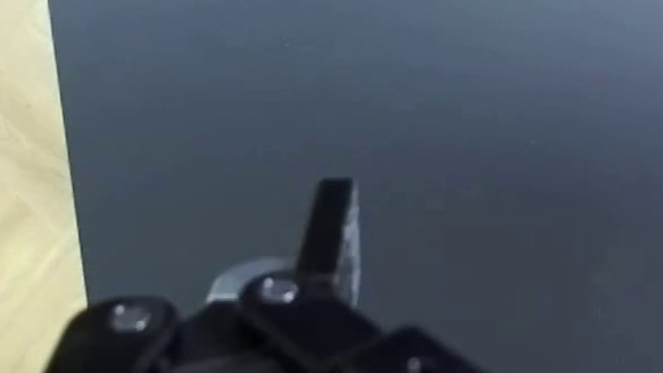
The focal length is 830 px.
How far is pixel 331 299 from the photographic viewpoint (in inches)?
4.59

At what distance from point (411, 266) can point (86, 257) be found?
243 millimetres

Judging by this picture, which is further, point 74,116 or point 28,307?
point 28,307

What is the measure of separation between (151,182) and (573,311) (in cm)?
31.8

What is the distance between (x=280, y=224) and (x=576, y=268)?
0.21 metres

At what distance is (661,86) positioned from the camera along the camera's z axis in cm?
53.9

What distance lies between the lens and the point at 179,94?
61.0 cm

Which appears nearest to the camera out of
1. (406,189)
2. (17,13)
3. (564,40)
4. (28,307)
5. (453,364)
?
(453,364)

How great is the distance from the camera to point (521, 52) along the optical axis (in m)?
0.55

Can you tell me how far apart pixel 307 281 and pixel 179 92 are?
0.51m

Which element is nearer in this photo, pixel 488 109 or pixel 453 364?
pixel 453 364

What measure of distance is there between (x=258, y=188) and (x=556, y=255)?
8.60 inches

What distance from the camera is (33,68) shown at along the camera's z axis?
61.81 inches

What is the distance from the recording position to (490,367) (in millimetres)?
611

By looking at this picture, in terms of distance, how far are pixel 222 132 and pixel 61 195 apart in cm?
108.8

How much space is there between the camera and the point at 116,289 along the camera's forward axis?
0.66 m

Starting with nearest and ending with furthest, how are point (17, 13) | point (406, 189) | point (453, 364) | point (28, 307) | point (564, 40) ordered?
1. point (453, 364)
2. point (564, 40)
3. point (406, 189)
4. point (17, 13)
5. point (28, 307)

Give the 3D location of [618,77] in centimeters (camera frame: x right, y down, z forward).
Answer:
(19.4, -7.3, 54.4)

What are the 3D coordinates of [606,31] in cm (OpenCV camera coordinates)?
(18.5, -10.4, 53.8)

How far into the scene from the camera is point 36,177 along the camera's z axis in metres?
1.62

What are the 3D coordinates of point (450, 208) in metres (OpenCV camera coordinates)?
(0.085, 0.016, 0.589)

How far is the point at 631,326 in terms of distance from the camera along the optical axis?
58.2cm

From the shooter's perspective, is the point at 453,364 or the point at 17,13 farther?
the point at 17,13
